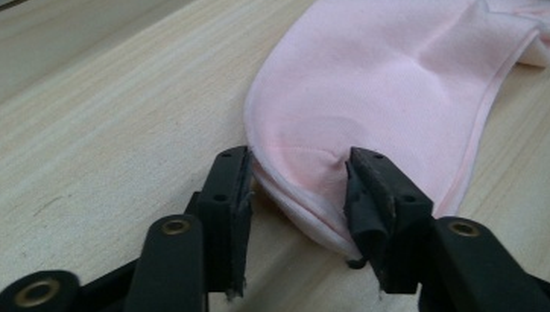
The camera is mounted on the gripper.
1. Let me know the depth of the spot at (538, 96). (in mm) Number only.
149
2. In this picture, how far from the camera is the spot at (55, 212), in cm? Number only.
10.5
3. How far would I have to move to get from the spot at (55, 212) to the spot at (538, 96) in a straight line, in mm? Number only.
199
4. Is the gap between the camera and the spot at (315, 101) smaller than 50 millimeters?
nope
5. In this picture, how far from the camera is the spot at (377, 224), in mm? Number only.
75
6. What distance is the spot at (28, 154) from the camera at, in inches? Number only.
4.4
